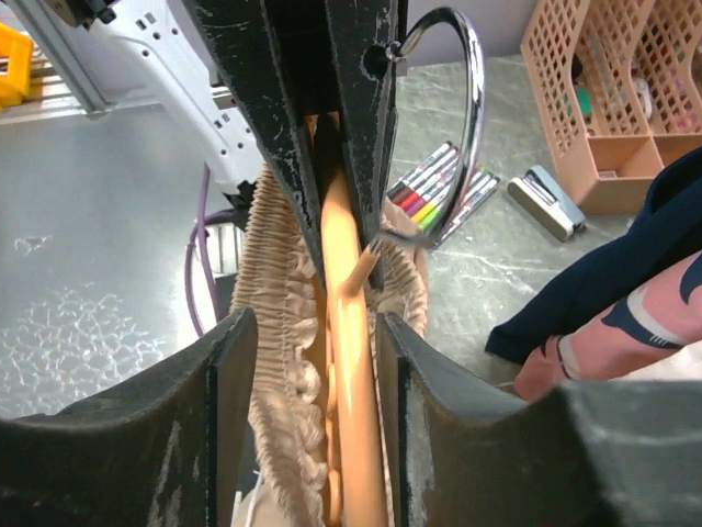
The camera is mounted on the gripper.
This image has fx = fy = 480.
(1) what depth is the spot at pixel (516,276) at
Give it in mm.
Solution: The spot at pixel (516,276) appears at a camera distance of 618mm.
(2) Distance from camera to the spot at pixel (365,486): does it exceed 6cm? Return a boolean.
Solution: True
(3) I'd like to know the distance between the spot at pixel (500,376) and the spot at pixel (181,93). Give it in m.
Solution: The segment joining the spot at pixel (500,376) and the spot at pixel (181,93) has a length of 0.461m.
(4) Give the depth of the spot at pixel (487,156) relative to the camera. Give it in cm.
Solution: The depth of the spot at pixel (487,156) is 69.2cm.
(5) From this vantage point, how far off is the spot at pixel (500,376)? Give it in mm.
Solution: The range from the camera to the spot at pixel (500,376) is 567mm.
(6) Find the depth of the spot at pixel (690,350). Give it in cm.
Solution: In this image, the depth of the spot at pixel (690,350) is roughly 30.8cm.
